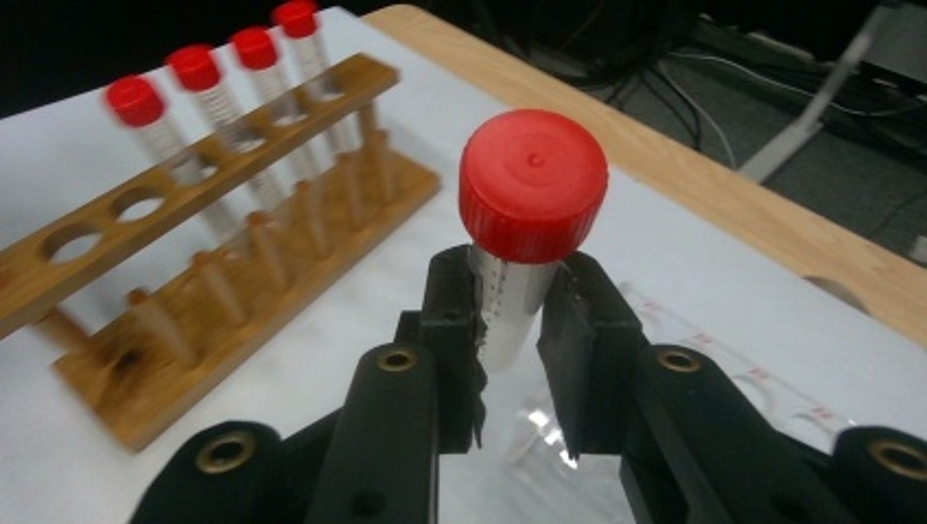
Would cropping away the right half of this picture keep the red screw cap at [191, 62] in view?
yes

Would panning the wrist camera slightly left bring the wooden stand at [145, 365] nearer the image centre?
yes

